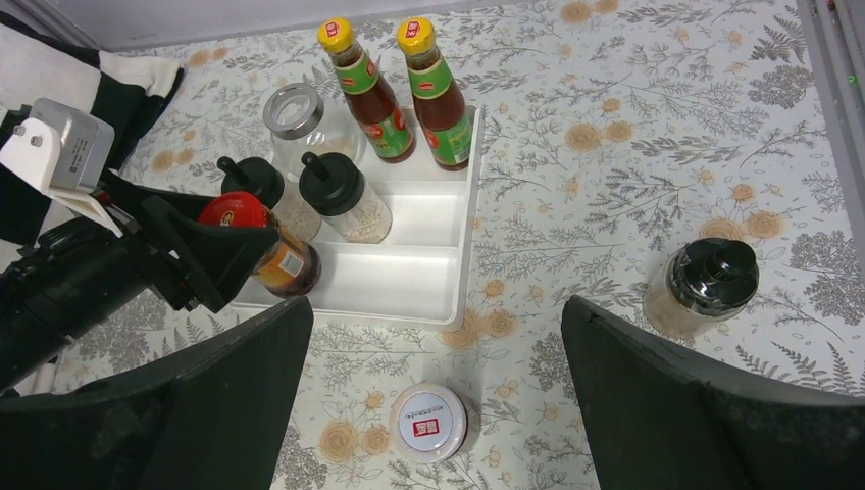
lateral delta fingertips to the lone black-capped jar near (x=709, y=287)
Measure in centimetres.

Right 20.1 centimetres.

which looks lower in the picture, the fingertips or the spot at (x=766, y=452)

The spot at (x=766, y=452).

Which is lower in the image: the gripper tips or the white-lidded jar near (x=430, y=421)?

The white-lidded jar near (x=430, y=421).

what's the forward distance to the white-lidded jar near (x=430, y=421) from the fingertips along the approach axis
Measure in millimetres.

~38 millimetres.

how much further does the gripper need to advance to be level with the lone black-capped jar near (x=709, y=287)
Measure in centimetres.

~10.4 centimetres.

